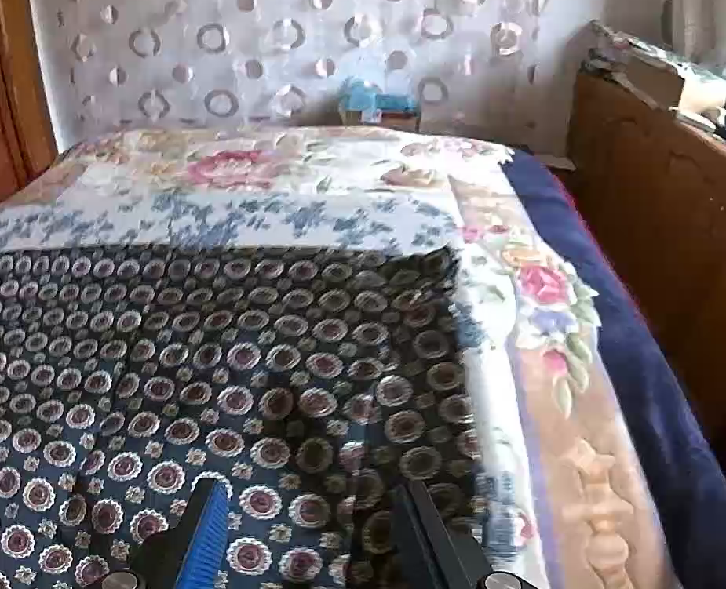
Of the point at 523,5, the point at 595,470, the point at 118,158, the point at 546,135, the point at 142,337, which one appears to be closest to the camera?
the point at 142,337

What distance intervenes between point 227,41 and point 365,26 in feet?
1.84

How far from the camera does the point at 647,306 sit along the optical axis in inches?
54.10

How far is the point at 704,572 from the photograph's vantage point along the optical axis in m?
0.41

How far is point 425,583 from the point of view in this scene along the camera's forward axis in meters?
0.08

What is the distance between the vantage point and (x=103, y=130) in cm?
198.8

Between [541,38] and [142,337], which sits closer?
[142,337]

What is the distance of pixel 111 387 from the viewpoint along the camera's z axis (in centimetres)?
22.2

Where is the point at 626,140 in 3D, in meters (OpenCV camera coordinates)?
(0.936, -0.574, 1.493)

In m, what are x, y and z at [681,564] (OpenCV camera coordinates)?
(0.399, 0.299, 0.428)

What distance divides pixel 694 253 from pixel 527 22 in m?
1.15

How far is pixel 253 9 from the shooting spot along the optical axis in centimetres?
171.1

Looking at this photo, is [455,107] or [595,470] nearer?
[595,470]

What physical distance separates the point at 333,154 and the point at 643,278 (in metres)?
1.04

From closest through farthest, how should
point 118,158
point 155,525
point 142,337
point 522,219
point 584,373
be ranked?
point 155,525, point 142,337, point 584,373, point 522,219, point 118,158

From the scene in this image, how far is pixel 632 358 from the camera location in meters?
0.71

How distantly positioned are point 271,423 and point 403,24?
1.96 m

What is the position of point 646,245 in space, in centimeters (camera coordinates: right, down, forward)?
(92.6, -19.3, 140.1)

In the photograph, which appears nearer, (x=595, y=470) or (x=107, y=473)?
(x=107, y=473)

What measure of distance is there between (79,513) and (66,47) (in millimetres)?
2332

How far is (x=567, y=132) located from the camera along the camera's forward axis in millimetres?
1985

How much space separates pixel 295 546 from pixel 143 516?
0.07m

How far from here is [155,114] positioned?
77.30 inches
